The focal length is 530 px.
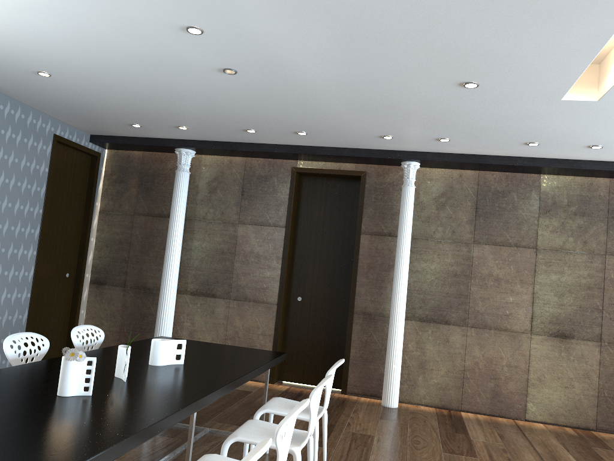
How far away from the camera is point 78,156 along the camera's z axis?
7077 mm

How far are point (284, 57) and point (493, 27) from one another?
1480mm

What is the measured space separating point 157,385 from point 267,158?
443 centimetres

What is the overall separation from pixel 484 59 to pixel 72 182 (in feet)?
18.0

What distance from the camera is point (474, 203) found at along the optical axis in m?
6.50

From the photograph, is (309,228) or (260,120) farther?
(309,228)

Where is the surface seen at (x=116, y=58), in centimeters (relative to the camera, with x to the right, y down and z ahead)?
(-154, -138, 428)

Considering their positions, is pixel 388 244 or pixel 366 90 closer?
pixel 366 90

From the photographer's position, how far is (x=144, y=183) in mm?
7394

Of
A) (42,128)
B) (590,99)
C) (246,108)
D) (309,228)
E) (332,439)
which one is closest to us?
(590,99)

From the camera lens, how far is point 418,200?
663 centimetres

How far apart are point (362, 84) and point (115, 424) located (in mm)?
3131

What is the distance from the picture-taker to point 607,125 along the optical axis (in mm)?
4674

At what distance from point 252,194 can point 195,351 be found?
3.17 meters

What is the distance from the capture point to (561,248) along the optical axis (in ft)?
20.5

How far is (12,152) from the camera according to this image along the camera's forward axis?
582 cm

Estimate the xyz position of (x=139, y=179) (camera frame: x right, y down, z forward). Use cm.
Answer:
(-234, -71, 741)

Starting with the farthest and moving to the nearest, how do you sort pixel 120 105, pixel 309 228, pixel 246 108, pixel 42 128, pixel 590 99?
1. pixel 309 228
2. pixel 42 128
3. pixel 120 105
4. pixel 246 108
5. pixel 590 99

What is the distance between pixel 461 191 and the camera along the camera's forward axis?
654 cm

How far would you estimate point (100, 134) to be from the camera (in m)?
7.10

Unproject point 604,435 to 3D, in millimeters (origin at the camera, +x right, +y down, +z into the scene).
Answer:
(3274, 2257, 5860)

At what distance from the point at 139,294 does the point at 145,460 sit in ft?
12.2

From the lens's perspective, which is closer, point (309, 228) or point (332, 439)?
point (332, 439)
